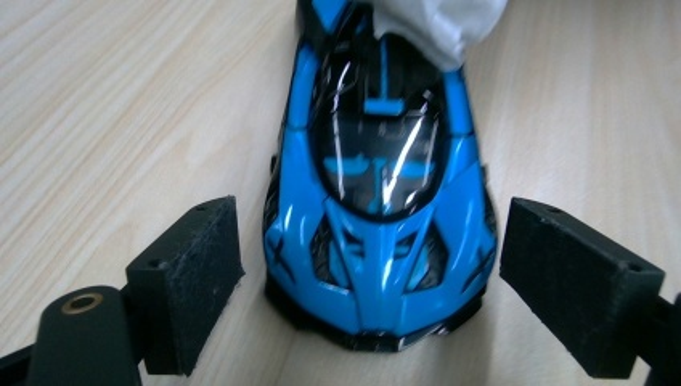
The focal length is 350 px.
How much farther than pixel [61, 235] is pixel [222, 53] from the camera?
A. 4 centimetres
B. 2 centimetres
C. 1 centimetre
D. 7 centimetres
A
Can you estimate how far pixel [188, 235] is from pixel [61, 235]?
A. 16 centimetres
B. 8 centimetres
B
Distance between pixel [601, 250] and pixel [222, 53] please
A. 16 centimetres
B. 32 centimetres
A
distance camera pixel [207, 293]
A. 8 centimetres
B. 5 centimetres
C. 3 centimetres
A
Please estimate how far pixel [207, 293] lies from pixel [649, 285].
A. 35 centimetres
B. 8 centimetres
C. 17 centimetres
B
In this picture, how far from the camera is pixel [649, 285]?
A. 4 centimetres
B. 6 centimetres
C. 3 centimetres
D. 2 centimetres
B
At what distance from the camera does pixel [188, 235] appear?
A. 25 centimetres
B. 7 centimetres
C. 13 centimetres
B
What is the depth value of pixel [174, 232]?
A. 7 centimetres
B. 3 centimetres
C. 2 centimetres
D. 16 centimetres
A
